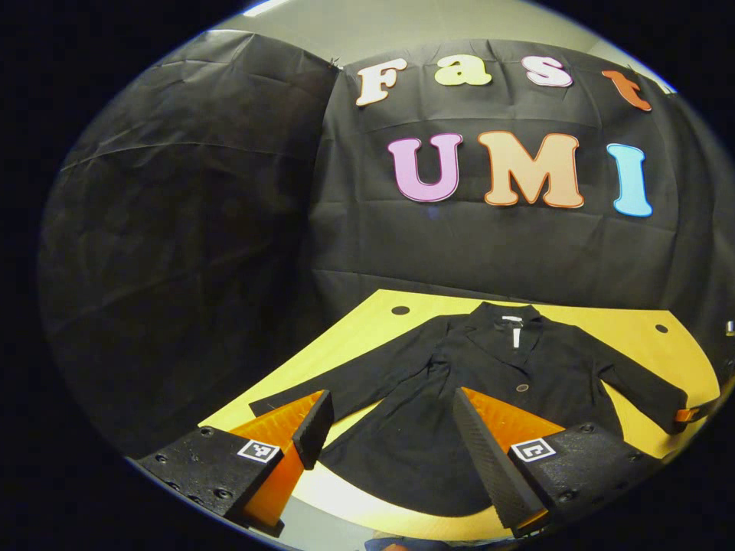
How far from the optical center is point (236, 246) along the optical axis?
71.1 cm

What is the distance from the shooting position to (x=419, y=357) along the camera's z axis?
1.435ft

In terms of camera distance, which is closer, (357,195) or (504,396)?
(504,396)

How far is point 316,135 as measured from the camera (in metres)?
0.941

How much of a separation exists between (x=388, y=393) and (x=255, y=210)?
2.476 feet

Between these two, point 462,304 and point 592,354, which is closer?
point 592,354

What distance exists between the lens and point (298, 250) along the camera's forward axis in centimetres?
102.0

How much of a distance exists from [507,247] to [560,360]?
493mm

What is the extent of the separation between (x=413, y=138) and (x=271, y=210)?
0.624 metres

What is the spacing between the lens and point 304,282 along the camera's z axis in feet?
3.554

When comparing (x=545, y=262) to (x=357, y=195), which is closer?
(x=545, y=262)

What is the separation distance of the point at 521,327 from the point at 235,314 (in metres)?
0.842

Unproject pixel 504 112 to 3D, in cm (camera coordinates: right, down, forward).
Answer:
(44.2, -64.4, 54.2)

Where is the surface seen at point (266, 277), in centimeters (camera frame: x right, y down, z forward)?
(-38.1, 0.7, 86.0)

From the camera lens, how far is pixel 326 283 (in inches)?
44.00

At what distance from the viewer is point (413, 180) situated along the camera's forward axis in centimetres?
84.8

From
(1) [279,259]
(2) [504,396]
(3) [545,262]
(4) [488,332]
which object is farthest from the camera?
(1) [279,259]

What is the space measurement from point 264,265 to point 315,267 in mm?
308

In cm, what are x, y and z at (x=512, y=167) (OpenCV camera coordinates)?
(45.8, -40.5, 61.2)

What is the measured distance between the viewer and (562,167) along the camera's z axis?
50.7 cm

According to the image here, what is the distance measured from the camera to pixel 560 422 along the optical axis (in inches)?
8.01

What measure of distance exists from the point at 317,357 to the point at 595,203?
94.0 centimetres

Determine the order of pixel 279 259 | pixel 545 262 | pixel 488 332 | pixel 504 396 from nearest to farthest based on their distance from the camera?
pixel 504 396, pixel 488 332, pixel 545 262, pixel 279 259
